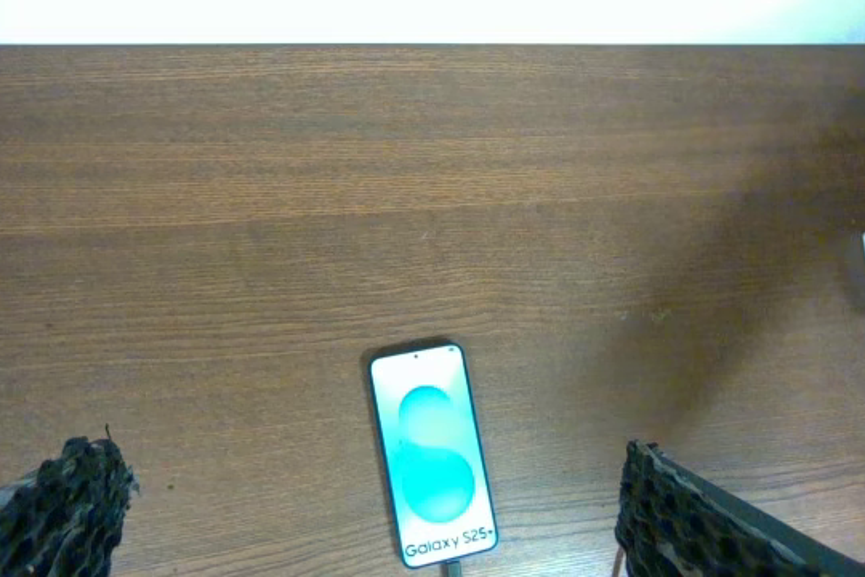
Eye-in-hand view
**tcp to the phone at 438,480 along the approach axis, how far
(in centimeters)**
Around 21.9 centimeters

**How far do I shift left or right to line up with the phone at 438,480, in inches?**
Right by 1.6 inches

